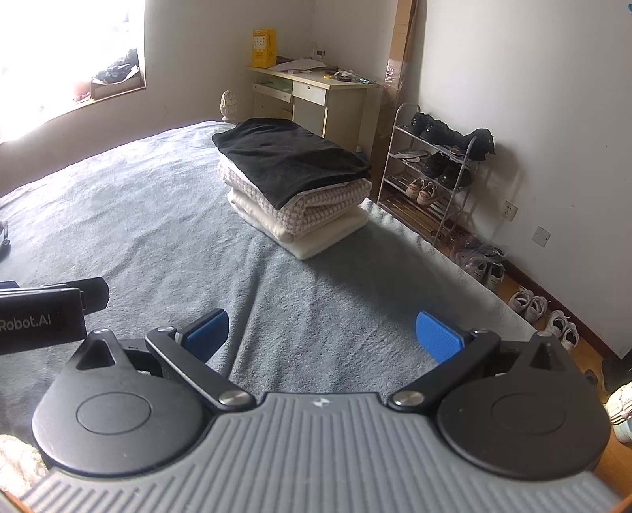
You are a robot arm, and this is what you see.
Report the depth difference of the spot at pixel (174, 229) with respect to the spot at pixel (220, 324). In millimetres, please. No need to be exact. 532 mm
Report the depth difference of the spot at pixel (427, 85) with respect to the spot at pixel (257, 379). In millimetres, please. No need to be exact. 1030 mm
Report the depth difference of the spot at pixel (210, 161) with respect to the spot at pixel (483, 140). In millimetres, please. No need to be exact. -235 mm
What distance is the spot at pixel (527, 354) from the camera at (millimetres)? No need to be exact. 65 mm
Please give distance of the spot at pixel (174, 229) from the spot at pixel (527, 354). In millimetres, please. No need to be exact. 720 mm
